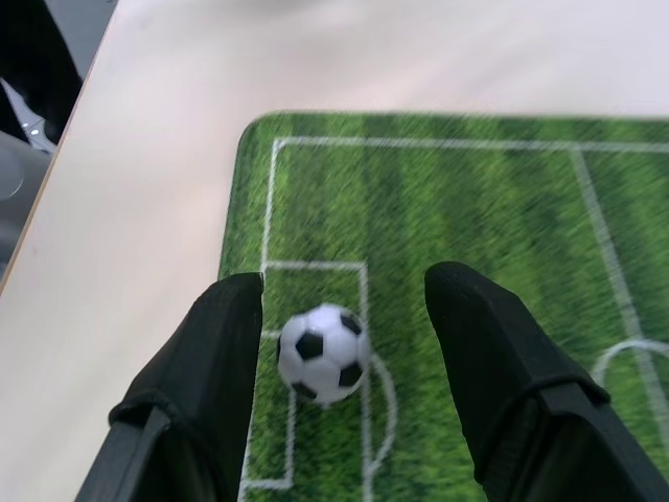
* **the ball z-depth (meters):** 0.098
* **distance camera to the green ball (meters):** not in the image
